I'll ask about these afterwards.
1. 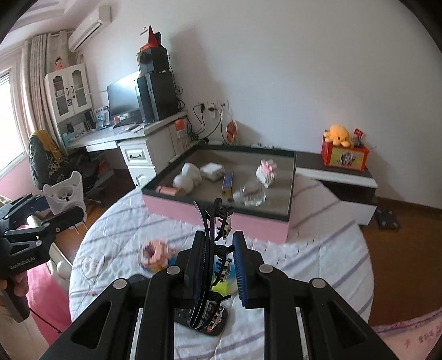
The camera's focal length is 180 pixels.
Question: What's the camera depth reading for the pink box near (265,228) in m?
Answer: Roughly 0.244 metres

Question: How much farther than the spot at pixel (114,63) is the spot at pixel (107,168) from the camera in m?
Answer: Roughly 0.752 metres

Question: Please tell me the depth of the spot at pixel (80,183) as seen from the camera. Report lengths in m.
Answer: Roughly 0.155 metres

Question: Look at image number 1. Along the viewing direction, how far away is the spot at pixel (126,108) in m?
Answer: Roughly 1.375 metres

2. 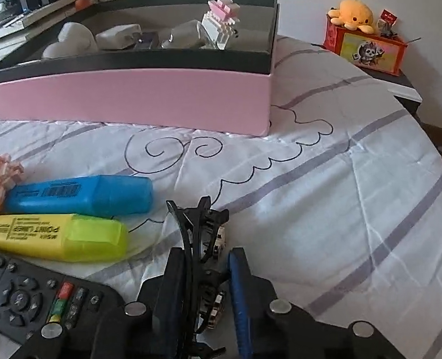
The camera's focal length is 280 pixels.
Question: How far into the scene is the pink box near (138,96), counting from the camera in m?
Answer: Roughly 0.176 metres

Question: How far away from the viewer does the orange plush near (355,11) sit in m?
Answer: Roughly 0.812 metres

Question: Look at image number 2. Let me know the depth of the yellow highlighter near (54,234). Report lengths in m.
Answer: Roughly 0.119 metres

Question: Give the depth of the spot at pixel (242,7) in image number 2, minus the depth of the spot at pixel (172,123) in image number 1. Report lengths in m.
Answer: -0.928 metres

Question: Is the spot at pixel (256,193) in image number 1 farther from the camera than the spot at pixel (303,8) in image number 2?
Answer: No

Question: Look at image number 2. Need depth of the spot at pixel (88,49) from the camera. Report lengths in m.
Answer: Roughly 0.263 metres

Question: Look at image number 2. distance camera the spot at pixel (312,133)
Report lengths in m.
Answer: Roughly 0.181 metres

